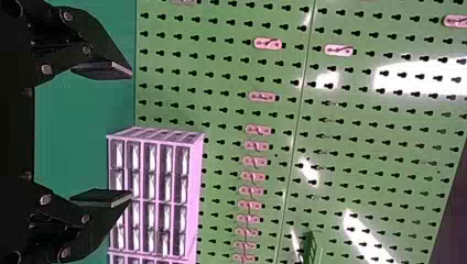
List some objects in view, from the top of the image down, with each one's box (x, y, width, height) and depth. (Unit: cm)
1. green pegboard: [135, 0, 332, 264]; 69.8 cm
2. pink pegboard hook: [254, 37, 28, 14]; 67.0 cm
3. pink pegboard hook: [324, 44, 30, 13]; 66.6 cm
4. pink pegboard hook: [249, 91, 27, 11]; 70.5 cm
5. pink pegboard hook: [246, 124, 27, 12]; 72.5 cm
6. pink drawer cabinet: [107, 127, 97, 137]; 60.8 cm
7. pink pegboard hook: [243, 141, 27, 11]; 73.3 cm
8. pink pegboard hook: [242, 156, 27, 12]; 74.5 cm
9. pink pegboard hook: [241, 172, 26, 10]; 75.3 cm
10. pink pegboard hook: [239, 186, 25, 10]; 76.1 cm
11. pink pegboard hook: [238, 200, 25, 10]; 77.1 cm
12. pink pegboard hook: [237, 215, 24, 8]; 78.1 cm
13. pink pegboard hook: [235, 228, 24, 10]; 78.9 cm
14. pink pegboard hook: [234, 241, 23, 9]; 80.0 cm

